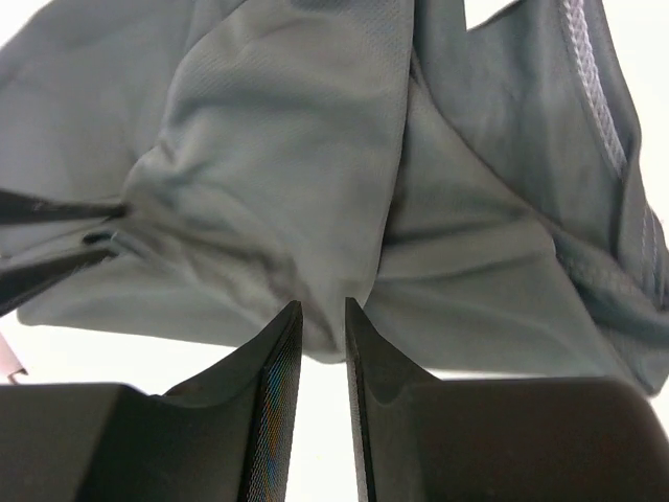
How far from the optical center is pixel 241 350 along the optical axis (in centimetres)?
9.8

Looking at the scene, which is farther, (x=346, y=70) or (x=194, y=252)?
(x=194, y=252)

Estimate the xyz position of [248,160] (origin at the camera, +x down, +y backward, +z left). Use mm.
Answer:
(-42, -181, 39)

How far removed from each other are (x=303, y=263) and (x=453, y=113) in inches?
3.58

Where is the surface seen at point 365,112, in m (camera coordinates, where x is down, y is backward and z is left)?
(-0.052, -0.150, -0.011)

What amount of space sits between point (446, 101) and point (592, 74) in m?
0.043

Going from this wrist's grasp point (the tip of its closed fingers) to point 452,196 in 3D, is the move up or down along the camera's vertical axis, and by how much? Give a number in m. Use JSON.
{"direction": "up", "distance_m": 0.040}

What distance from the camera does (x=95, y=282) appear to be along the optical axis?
33.0 centimetres

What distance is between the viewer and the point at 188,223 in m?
0.216

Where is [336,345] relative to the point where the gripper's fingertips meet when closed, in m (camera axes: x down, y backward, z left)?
(0.023, -0.044, -0.005)

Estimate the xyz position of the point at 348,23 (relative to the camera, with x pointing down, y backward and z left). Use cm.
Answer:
(-8.0, -14.1, -0.4)

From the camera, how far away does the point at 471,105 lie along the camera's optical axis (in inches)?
5.40

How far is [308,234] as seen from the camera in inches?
7.25

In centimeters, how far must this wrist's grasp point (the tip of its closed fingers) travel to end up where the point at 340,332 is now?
4.4

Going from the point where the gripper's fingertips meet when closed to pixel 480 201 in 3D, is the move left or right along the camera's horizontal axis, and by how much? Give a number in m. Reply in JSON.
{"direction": "right", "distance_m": 0.055}

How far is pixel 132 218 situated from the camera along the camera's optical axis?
22.5cm

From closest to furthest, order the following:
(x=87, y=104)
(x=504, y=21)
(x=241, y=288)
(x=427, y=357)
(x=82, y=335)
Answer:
1. (x=504, y=21)
2. (x=427, y=357)
3. (x=241, y=288)
4. (x=87, y=104)
5. (x=82, y=335)

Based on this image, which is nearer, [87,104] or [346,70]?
[346,70]

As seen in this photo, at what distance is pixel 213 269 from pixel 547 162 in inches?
6.17

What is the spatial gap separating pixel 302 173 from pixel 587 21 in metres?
0.108

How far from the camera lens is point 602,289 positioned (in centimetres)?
12.7

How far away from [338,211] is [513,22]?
89mm

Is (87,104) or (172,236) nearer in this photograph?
(172,236)

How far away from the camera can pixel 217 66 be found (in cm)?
15.9

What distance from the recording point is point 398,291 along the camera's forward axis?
172 mm

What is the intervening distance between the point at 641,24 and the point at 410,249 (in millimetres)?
94

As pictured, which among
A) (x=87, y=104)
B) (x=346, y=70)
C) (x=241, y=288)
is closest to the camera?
(x=346, y=70)
